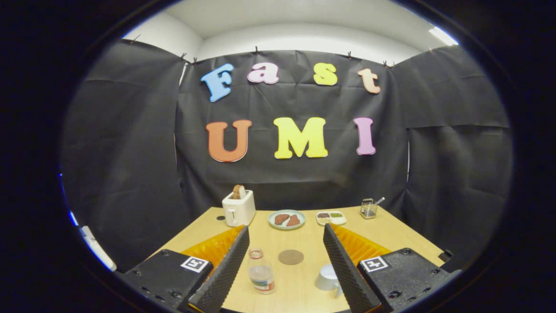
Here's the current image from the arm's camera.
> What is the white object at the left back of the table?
A toaster
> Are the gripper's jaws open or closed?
Open
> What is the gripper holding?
The gripper isn't holding anything.
> How far is the plate at x=287, y=219 from me, looking through this camera? Answer in a sentence.
I'd say 75.3 cm.
> What depth would a depth sensor at the camera report for the spot at x=327, y=277? Tell me briefly.
Roughly 26.2 cm from the viewpoint.
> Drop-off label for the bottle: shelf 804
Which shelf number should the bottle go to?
The bottle should go to shelf 804.
